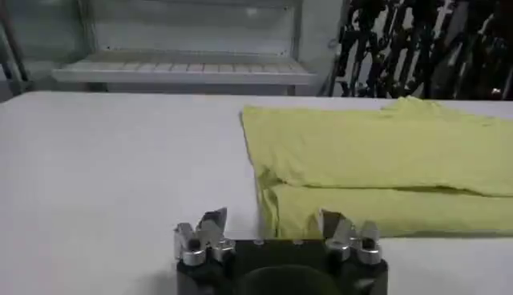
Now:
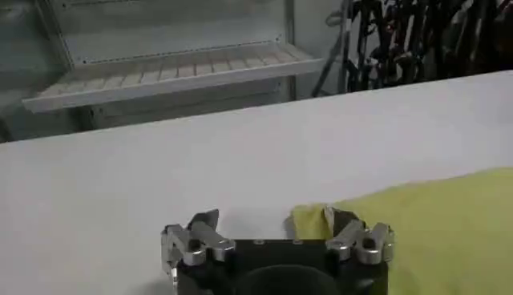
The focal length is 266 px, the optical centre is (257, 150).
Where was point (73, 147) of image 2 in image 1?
[94, 101]
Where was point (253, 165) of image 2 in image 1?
[226, 129]
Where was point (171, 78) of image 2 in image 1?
[181, 70]
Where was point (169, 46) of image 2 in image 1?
[185, 45]
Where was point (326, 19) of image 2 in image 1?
[328, 43]
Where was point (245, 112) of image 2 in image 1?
[232, 98]
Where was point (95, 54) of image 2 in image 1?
[119, 41]
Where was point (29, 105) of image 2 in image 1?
[56, 74]
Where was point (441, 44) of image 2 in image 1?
[430, 80]
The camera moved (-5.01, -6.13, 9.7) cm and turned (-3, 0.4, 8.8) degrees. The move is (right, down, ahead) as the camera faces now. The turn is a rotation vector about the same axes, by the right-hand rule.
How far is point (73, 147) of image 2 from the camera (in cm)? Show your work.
In image 1: (94, 101)
Lens distortion: small
Corrected for the turn = (94, 101) rotated by (3, -0.4, -8.8) degrees = (83, 112)
Shift in y = 112 − 147 = -35 px
Pixels from centre = 112 − 150 = -38 px
Depth = (focal length × move down − pixels from centre × move ahead) ÷ shift = (266 × (-6.13) − (-38) × 9.7) ÷ (-35) = (-1630.58 − (-368.6)) ÷ (-35) = -1261.98 ÷ (-35) = 36.1 cm
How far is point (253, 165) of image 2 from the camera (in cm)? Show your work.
In image 1: (226, 129)
Lens distortion: small
Corrected for the turn = (226, 129) rotated by (3, -0.4, -8.8) degrees = (220, 120)
Shift in y = 120 − 165 = -45 px
Pixels from centre = 120 − 150 = -30 px
Depth = (focal length × move down − pixels from centre × move ahead) ÷ shift = (266 × (-6.13) − (-30) × 9.7) ÷ (-45) = (-1630.58 − (-291)) ÷ (-45) = -1339.58 ÷ (-45) = 29.8 cm
